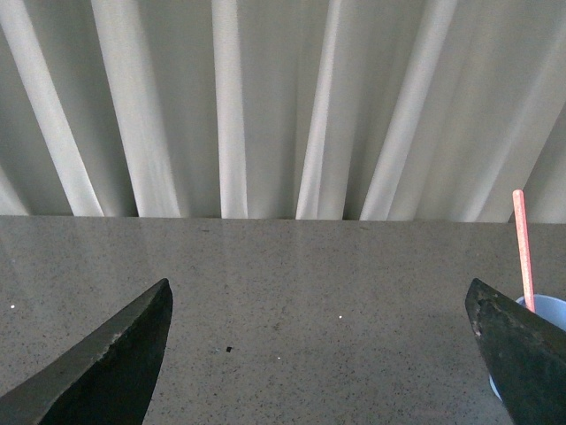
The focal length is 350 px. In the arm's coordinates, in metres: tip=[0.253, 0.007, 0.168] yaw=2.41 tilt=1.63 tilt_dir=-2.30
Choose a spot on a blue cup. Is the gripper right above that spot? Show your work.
Blue cup: pixel (549, 307)
Spot straight below the gripper: below the picture
Gap right in the picture: about 0.240 m
Gap up in the picture: about 0.168 m
Picture right, in the arm's axes = (cos(yaw), sin(yaw)) = (cos(2.41), sin(2.41)) = (-0.744, 0.668)
Picture up, in the arm's axes = (-sin(yaw), cos(yaw)) = (-0.668, -0.744)
Move = gap right * picture right + gap up * picture up = 0.240 * (-0.744, 0.668) + 0.168 * (-0.668, -0.744) = (-0.291, 0.035) m
New position = tip + move = (0.253, 0.007) + (-0.291, 0.035) = (-0.038, 0.042) m
Distance to move = sqrt((-0.291)^2 + 0.035^2) = 0.293 m
Lined up (within 0.02 m)? 0.293 >= 0.02, so no
